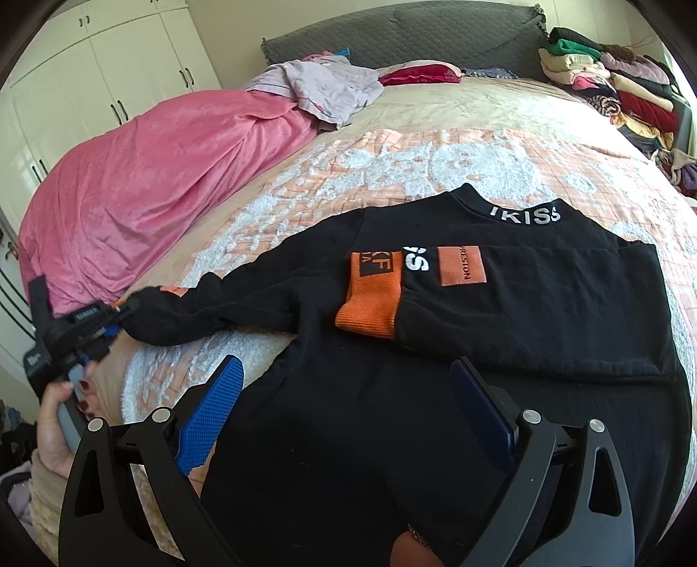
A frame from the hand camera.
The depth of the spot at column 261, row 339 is 24.6 cm.
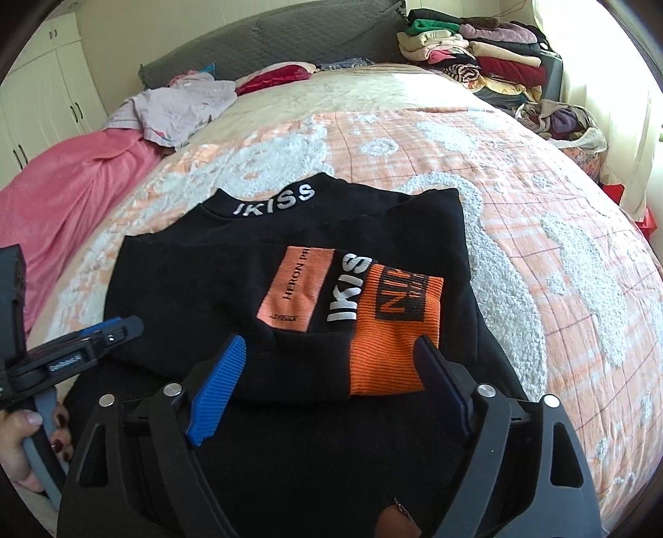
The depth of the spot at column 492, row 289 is 16.8 cm.
